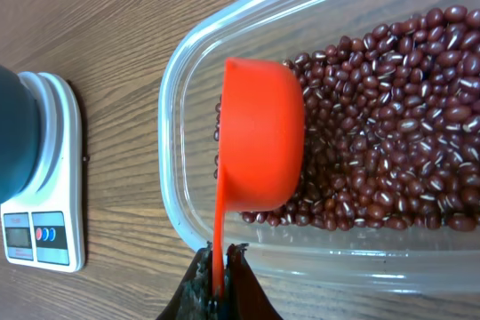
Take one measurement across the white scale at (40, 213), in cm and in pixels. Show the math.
Real size ~ 21.0 cm
Edges: (38, 73), (43, 268)
Size in pixels = sqrt((43 - 38)**2 + (268 - 73)**2) = 195 px
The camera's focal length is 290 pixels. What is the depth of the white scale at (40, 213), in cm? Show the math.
Distance from the camera = focal length * real size / size in pixels = 290 * 21.0 / 195 = 31.2 cm
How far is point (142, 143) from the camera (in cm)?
26.3
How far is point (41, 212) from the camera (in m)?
0.31
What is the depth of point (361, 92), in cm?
14.7
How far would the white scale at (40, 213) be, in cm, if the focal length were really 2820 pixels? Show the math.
Distance from the camera = focal length * real size / size in pixels = 2820 * 21.0 / 195 = 303.7 cm
